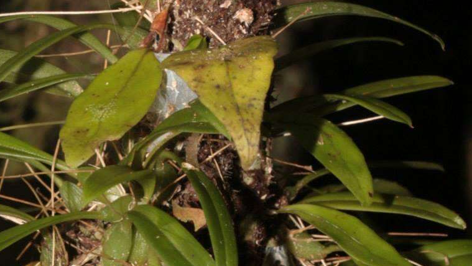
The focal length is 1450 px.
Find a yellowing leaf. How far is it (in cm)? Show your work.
Position in the image: (233, 88)
Opposite edges: (220, 47), (253, 161)
Size in the image = sqrt((253 - 220)**2 + (161 - 47)**2) = 119 px
Physical size ~ 2.6 cm
Distance = focal length * physical size / size in the image = 1450 * 2.6 / 119 = 31.7 cm
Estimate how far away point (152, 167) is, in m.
0.36
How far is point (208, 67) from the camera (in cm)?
32.3
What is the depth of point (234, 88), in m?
0.32
